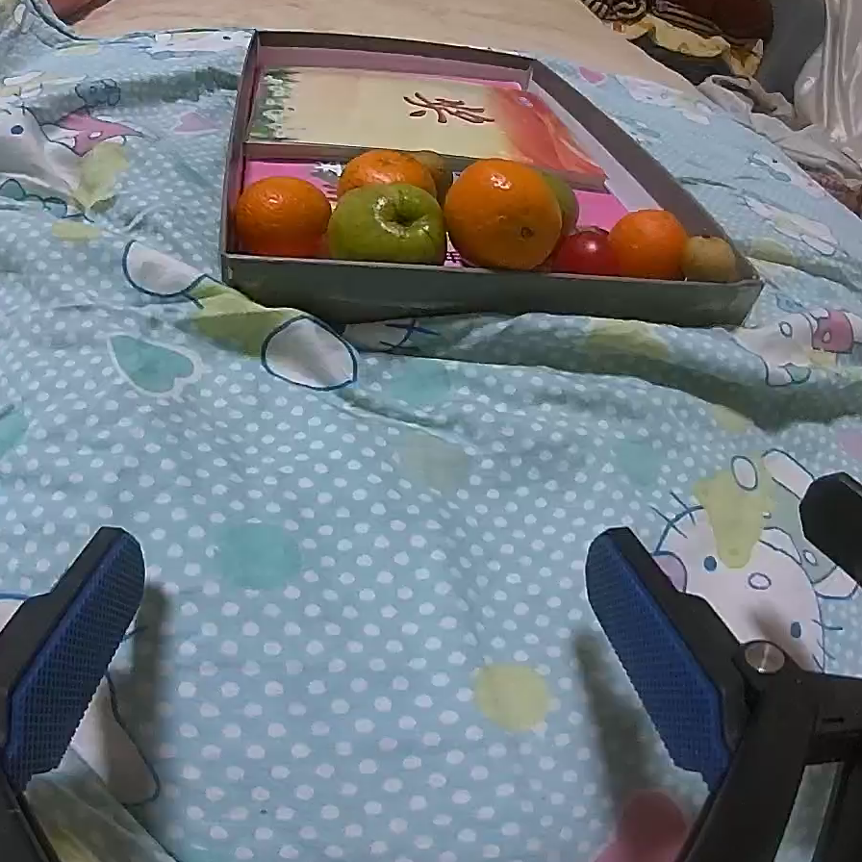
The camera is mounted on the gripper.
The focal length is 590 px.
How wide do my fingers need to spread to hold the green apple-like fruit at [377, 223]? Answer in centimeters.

3.7 centimeters

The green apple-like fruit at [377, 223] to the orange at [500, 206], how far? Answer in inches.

1.6 inches

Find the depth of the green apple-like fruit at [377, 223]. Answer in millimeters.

186 millimeters

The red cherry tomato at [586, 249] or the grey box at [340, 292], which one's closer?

The grey box

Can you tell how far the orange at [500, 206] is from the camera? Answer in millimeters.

181 millimeters

